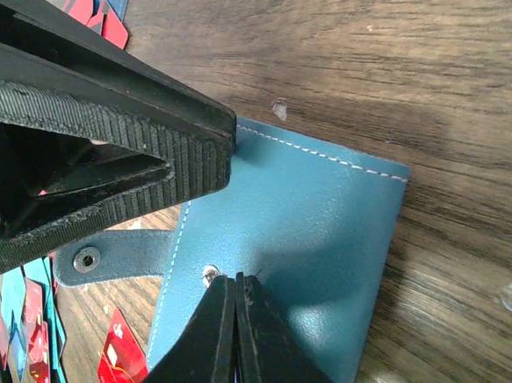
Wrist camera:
Relative to my fingertips, how far to the side is the red card at (122, 365)?
0.061m left.

Estimate depth: the red card at (122, 365).
0.185m.

wrist camera vertical offset from the gripper axis to the red card at (122, 365)
0.102m down.

